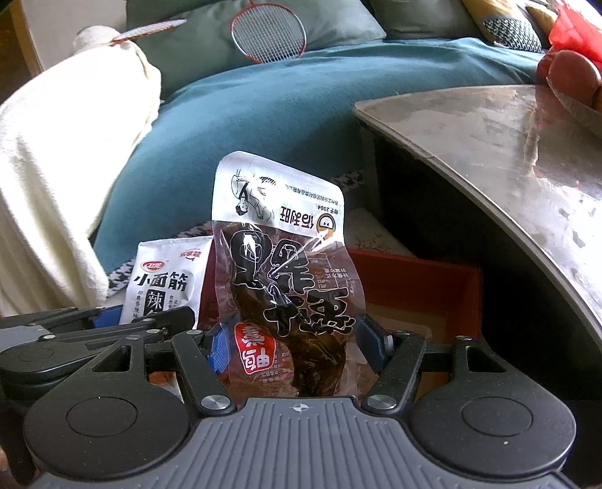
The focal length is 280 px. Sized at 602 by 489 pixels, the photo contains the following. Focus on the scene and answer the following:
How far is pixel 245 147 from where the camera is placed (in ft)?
0.923

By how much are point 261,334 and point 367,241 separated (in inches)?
9.07

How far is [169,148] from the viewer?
0.286m

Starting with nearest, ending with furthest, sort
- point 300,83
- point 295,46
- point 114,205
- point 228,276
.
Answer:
point 228,276
point 114,205
point 300,83
point 295,46

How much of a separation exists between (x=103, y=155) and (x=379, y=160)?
364 mm

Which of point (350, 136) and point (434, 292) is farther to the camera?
point (350, 136)

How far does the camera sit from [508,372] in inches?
2.42

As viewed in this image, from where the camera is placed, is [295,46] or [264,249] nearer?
[264,249]

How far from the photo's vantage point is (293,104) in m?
0.289

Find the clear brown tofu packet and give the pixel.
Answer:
(286, 278)

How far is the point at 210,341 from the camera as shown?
97mm

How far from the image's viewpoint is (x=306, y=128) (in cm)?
28.6

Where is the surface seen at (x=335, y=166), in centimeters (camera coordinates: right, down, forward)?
(3.7, -10.6, 31.6)

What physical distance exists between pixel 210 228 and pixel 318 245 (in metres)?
0.197

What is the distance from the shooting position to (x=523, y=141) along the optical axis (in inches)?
7.28

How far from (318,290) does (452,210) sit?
14.5cm

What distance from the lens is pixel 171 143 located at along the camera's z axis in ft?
0.965

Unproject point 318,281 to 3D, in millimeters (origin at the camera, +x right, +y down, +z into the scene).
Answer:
(8, 12, 141)
